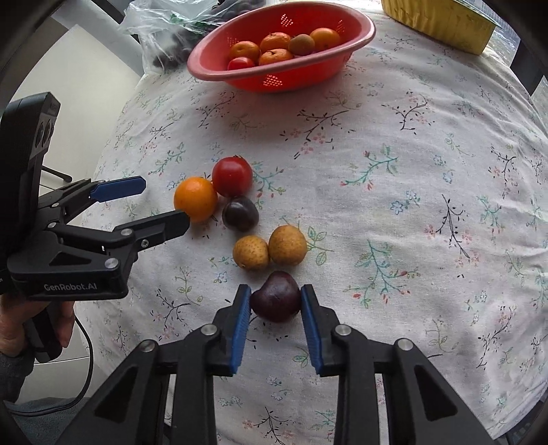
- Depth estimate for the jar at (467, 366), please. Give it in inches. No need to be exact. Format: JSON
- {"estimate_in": null}
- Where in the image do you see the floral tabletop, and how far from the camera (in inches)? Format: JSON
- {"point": [394, 212], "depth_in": 5}
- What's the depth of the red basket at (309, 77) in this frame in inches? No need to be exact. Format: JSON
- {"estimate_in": 5}
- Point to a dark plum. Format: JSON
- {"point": [240, 213]}
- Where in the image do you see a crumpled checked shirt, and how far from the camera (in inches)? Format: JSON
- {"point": null, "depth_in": null}
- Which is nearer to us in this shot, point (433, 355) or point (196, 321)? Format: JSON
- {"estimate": "point (433, 355)"}
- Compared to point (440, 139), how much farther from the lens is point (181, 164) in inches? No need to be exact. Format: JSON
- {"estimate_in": 3}
